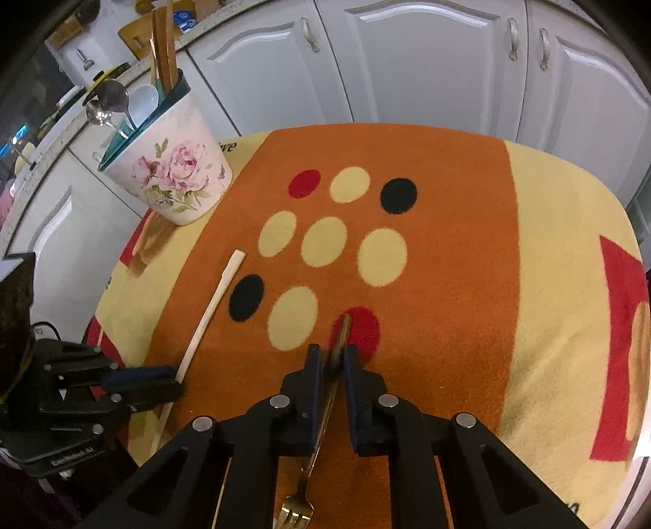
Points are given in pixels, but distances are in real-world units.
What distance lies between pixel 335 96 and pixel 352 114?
0.232ft

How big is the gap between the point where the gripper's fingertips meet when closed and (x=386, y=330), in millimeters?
34

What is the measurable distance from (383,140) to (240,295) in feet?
0.600

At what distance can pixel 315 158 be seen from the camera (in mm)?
211

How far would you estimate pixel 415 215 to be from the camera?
15.5 centimetres

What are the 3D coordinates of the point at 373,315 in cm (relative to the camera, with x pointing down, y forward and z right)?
(1.4, 13.5, 2.5)

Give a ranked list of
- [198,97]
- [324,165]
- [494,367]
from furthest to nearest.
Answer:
[198,97] > [324,165] > [494,367]

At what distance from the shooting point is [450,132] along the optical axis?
18.1 cm

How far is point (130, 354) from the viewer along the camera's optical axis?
181 mm

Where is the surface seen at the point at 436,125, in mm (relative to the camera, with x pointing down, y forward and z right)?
(-416, 491, 276)

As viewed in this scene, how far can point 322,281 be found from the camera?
153 millimetres

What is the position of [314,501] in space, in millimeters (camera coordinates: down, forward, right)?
(113, 98, -7)

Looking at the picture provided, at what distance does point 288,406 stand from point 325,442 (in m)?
0.056

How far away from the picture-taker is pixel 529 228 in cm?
12.5

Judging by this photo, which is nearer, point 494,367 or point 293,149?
point 494,367

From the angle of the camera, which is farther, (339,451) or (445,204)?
(445,204)

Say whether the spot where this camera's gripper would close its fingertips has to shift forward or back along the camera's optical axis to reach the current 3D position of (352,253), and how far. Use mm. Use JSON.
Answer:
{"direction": "forward", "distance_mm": 26}

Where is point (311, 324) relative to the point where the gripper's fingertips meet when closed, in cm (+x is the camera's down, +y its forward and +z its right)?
(-1.6, 1.4, -1.1)

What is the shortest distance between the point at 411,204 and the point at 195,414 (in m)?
0.206

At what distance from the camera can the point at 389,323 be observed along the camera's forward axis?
0.131 meters

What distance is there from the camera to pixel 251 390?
13.6 centimetres

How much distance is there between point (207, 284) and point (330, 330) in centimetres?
11.0

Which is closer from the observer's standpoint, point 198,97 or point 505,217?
point 505,217

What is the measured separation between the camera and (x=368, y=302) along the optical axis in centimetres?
13.9

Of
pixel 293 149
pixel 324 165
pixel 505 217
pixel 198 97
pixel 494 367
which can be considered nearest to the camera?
pixel 494 367

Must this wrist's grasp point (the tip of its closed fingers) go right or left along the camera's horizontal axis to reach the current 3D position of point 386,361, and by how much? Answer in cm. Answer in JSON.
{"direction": "right", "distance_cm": 2.9}

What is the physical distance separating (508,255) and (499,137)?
1.843ft
